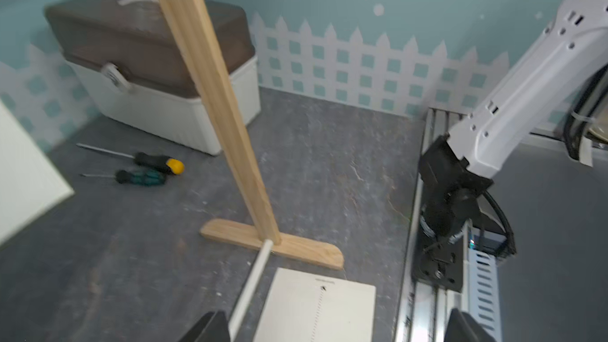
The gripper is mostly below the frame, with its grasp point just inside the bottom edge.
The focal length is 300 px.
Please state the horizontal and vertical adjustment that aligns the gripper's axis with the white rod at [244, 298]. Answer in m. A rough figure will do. left: 0.11 m / down: 0.23 m
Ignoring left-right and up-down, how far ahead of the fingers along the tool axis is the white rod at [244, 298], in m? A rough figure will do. about 0.20 m
